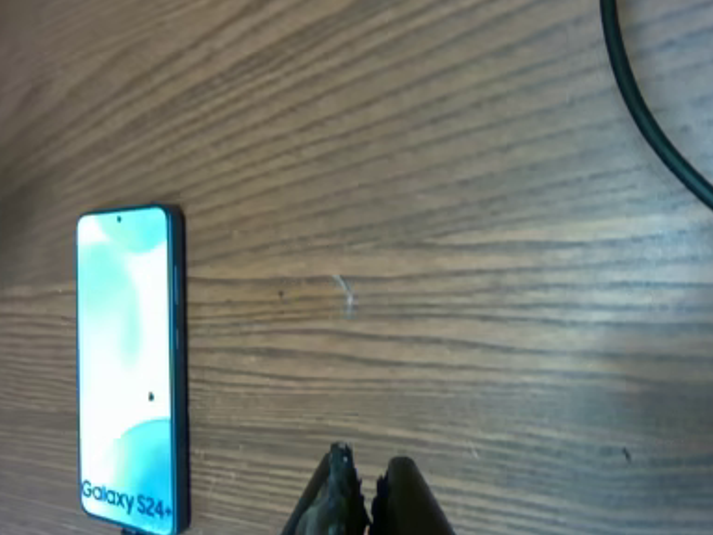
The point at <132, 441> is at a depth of 297 millimetres.
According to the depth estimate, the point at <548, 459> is 198 millimetres from the camera.
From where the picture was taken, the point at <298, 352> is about 255 millimetres away.
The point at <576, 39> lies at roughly 194 millimetres from the camera.
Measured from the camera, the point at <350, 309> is 241 millimetres away.
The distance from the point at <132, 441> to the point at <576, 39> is 262 millimetres.
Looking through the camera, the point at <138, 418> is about 295 millimetres away.
